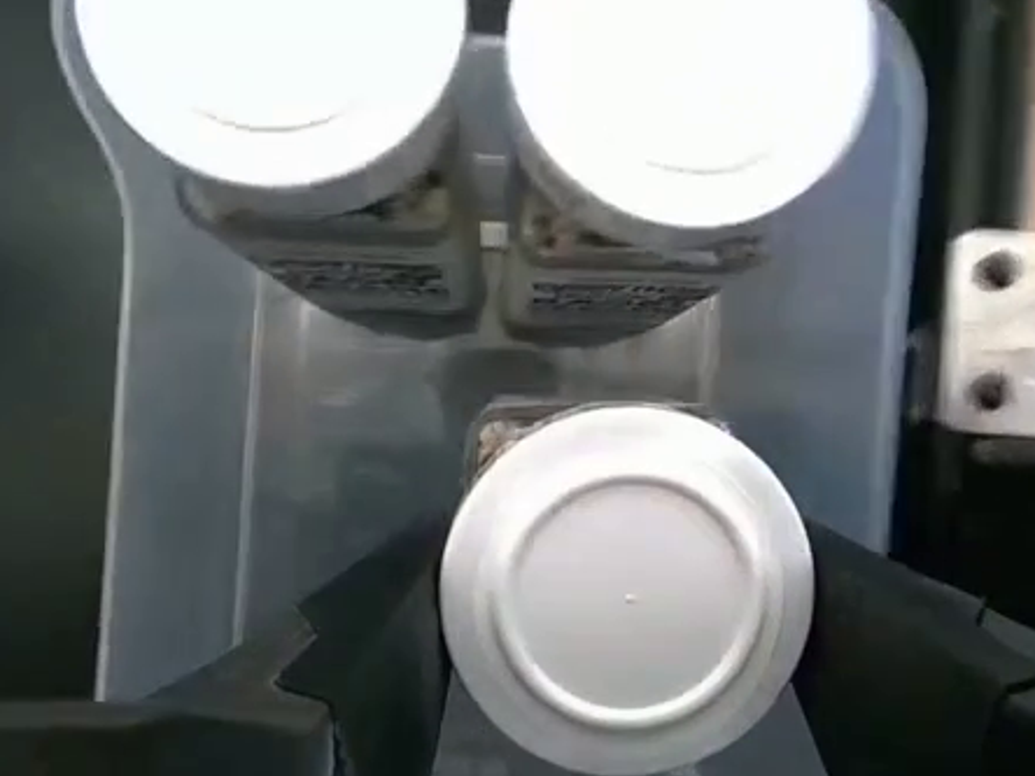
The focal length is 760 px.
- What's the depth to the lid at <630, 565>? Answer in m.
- Around 0.088 meters.
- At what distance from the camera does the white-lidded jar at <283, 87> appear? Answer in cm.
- Around 8.8 centimeters.
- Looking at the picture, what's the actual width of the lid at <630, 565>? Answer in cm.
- Around 4.4 centimeters.
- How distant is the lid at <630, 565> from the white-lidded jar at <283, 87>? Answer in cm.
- Around 6.9 centimeters.
